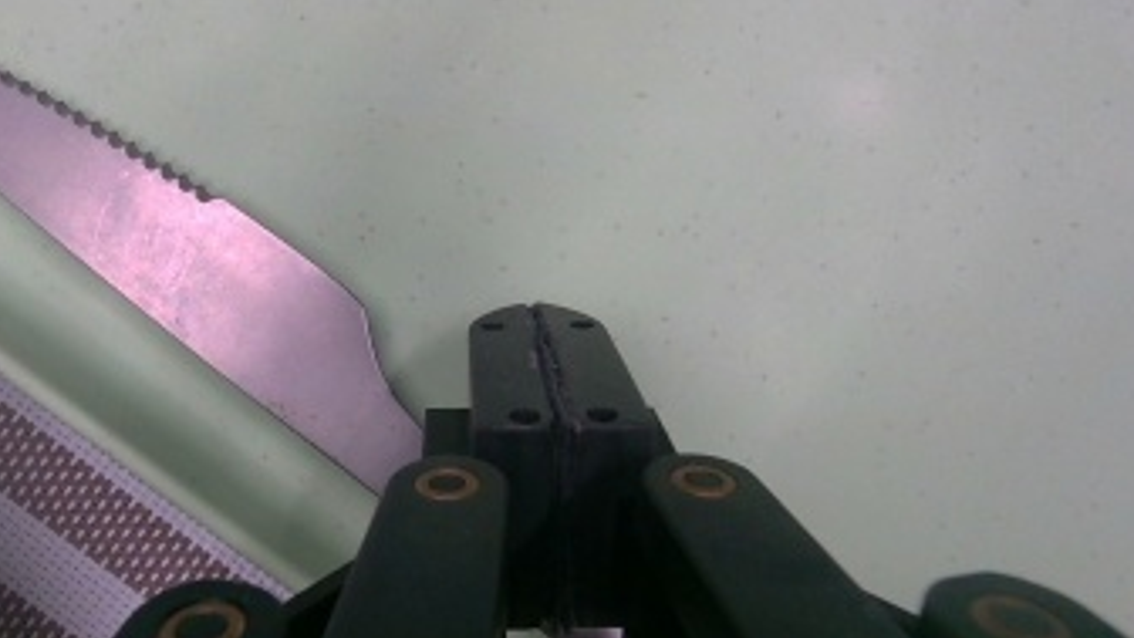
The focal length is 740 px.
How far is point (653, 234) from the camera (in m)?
0.112
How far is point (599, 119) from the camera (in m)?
0.112
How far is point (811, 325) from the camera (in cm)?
11.2
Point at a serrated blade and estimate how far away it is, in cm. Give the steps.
Location: (197, 264)
Edges: (71, 252), (145, 156)
Size in pixels = sqrt((145 - 71)^2 + (252 - 156)^2) = 121 px
Real size: about 1.9 cm
Depth = focal length * real size / size in pixels = 740 * 1.9 / 121 = 11.6 cm
